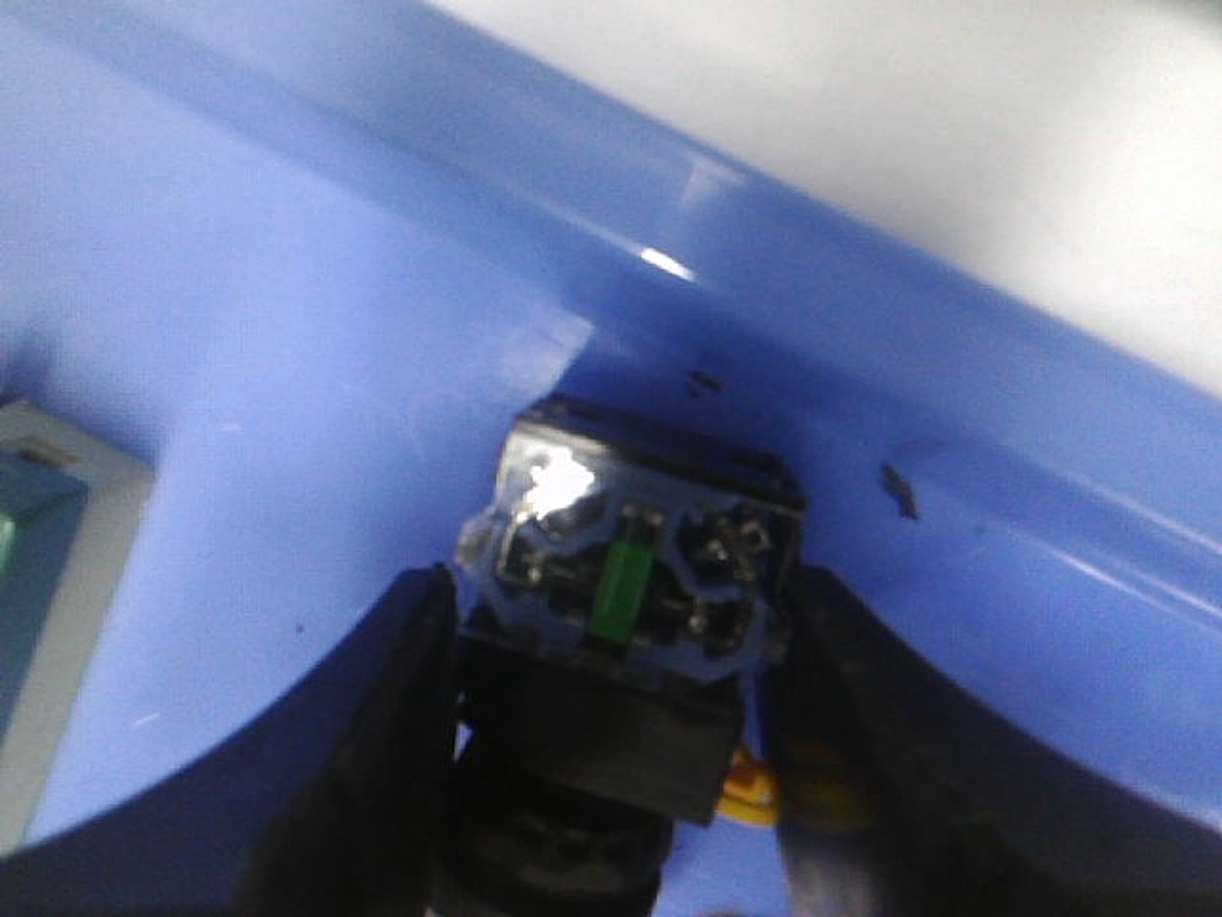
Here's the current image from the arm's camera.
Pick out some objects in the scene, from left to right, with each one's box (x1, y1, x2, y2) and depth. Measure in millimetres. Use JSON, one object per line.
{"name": "blue plastic bin", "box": [0, 0, 1222, 837], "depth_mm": 137}
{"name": "gray box", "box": [0, 401, 153, 854], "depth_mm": 130}
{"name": "orange plastic object", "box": [718, 743, 779, 827], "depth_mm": 121}

